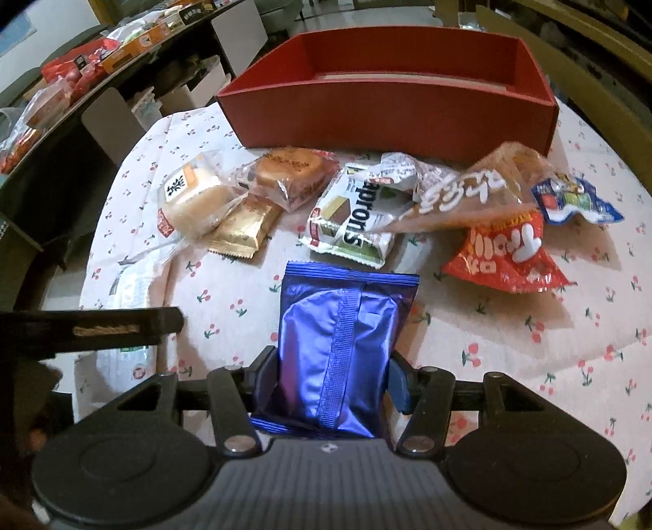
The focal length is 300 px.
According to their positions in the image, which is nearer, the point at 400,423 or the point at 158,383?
the point at 158,383

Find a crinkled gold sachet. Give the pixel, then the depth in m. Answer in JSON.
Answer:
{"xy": [242, 226], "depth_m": 0.208}

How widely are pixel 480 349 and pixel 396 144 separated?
0.164 m

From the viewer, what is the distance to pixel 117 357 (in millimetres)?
173

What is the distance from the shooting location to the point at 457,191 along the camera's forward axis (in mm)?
129

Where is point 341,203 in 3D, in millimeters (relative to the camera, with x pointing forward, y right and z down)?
(192, 9, -51)

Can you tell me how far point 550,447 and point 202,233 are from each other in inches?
9.27

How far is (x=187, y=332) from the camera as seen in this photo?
0.624 feet

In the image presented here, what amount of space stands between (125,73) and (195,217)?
500 mm

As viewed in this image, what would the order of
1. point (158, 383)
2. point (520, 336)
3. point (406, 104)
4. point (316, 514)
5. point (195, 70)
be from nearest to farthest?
point (316, 514)
point (158, 383)
point (520, 336)
point (406, 104)
point (195, 70)

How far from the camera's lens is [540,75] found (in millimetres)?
153

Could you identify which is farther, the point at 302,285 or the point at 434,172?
the point at 434,172

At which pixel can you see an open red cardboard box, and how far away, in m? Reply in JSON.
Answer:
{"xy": [390, 111], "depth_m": 0.193}

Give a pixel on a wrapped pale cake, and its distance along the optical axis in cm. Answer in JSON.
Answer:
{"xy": [195, 198], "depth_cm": 19.7}

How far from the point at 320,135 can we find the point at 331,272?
6.33 inches

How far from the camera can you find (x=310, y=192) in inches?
8.03

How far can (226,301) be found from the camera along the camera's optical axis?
0.195 meters

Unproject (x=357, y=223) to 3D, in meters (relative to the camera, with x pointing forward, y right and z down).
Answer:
(0.183, 0.018, -0.036)

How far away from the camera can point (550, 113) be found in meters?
0.137

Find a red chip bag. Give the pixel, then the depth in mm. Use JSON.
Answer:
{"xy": [507, 254], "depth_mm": 161}

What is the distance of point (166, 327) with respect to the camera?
17.4cm

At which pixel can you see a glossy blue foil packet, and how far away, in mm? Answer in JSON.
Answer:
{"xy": [338, 350], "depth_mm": 121}

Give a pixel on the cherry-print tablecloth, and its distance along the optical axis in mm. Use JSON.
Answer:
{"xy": [509, 347], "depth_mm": 153}
